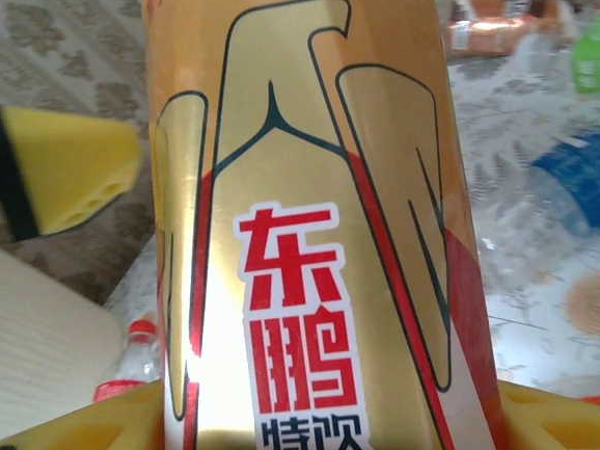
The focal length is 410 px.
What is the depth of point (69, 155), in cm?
15.9
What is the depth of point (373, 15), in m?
0.066
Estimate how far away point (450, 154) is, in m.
0.069
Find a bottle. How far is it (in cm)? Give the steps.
Pixel: (578, 191)
Endpoints: (549, 150), (593, 235)
Apparent span = sqrt((593 - 549)**2 + (235 - 150)**2) = 96 px
True span ~ 6.3 cm
Depth = focal length * true span / apparent span = 410 * 6.3 / 96 = 26.9 cm
